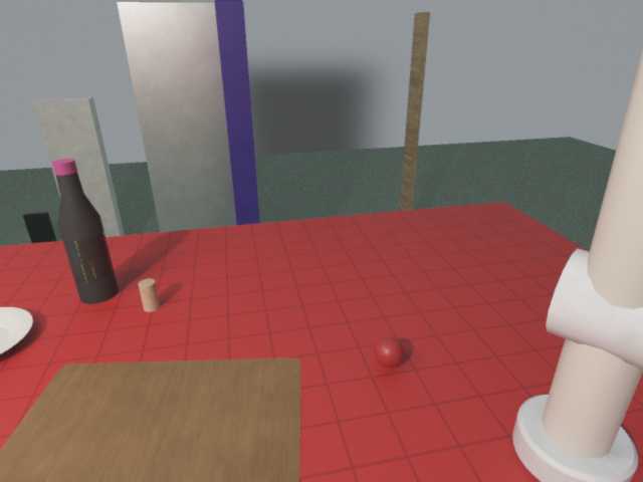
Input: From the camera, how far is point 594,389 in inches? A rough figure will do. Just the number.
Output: 15
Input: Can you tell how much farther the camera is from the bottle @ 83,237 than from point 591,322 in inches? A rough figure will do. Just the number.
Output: 12
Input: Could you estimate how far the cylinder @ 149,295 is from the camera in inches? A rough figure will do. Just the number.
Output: 26
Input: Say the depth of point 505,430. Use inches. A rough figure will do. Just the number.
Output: 19
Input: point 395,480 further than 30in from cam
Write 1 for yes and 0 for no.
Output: 0
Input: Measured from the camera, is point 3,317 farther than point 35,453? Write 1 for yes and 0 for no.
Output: 1
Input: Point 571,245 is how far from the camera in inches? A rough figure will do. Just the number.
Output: 35
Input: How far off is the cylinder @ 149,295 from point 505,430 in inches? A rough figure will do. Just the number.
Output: 21
